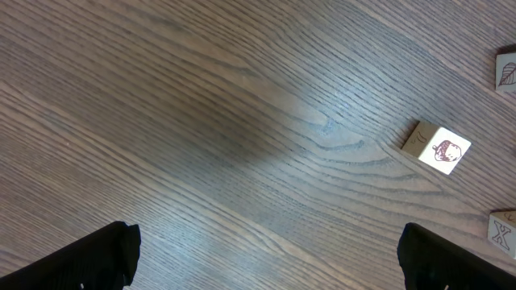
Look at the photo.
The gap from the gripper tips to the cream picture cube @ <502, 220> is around twenty-seven centimetres.
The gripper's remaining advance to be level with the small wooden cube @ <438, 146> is eleven centimetres.
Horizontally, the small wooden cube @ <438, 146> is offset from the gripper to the right.
